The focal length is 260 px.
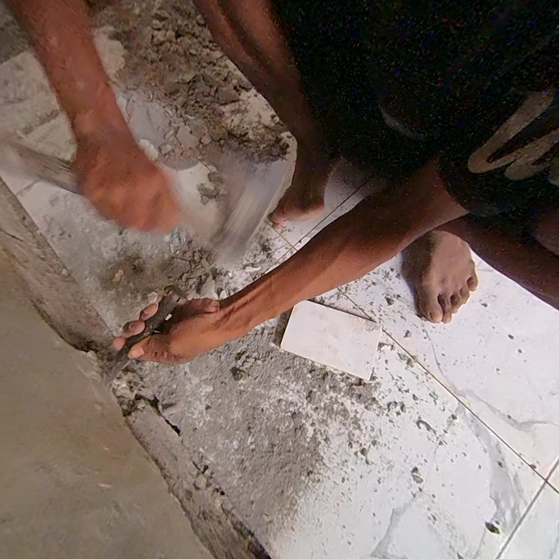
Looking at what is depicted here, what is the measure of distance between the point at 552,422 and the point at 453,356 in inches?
6.01

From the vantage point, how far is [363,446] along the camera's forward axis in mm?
377

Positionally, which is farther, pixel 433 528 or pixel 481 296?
pixel 481 296

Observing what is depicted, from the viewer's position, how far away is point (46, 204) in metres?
0.525

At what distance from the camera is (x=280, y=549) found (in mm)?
341

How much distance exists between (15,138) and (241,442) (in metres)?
0.795

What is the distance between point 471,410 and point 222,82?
0.820 meters

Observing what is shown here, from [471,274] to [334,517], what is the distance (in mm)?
419

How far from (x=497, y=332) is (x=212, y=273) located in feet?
1.582

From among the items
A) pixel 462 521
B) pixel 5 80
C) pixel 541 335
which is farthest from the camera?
pixel 5 80

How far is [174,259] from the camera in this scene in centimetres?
48.2

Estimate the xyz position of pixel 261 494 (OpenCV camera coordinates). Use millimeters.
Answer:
(-24, 297, 362)

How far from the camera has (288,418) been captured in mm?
393

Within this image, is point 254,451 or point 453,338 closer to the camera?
point 254,451

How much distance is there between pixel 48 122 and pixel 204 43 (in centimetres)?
42.1

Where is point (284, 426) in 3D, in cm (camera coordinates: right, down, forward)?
(0.7, 21.7, 39.0)

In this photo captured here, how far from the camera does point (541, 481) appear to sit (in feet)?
1.142

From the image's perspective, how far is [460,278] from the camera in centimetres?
43.7

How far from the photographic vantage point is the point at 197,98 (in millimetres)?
606

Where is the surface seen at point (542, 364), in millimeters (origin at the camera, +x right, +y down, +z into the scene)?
(405, 131, 405)

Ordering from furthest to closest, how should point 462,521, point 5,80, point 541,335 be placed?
point 5,80, point 541,335, point 462,521

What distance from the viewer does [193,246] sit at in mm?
488
